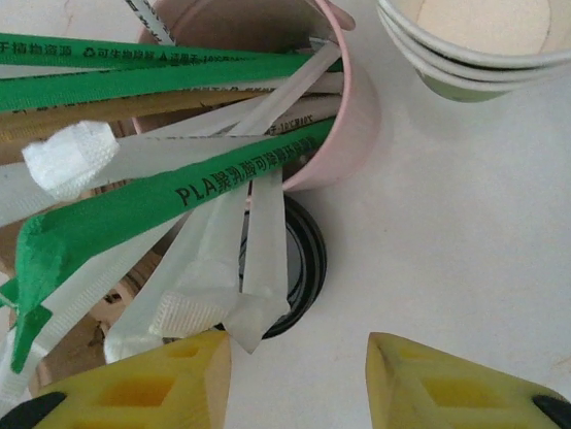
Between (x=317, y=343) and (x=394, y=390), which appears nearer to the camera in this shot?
(x=394, y=390)

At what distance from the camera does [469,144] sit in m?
0.234

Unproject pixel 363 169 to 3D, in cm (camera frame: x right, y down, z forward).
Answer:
(4.9, -2.8, 25.5)

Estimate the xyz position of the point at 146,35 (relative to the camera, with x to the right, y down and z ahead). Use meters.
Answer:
(-0.058, -0.075, 0.168)

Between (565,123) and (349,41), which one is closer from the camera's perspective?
(565,123)

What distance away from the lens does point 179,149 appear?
11.4 centimetres

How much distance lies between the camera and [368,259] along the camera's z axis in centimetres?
26.0

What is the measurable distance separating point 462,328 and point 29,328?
0.764 ft

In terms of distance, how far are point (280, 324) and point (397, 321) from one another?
76 millimetres

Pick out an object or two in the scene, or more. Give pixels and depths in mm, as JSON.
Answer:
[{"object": "pink cup", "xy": [334, 135], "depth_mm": 146}, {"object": "black lid", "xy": [305, 258], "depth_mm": 226}]

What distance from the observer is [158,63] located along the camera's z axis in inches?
6.12

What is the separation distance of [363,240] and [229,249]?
162mm

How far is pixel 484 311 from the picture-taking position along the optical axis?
0.240 metres

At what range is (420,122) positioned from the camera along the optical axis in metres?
0.241

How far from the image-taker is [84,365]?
272mm

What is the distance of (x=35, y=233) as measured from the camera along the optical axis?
7.8 centimetres

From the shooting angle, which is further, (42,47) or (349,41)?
(349,41)

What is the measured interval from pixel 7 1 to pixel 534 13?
39.1cm
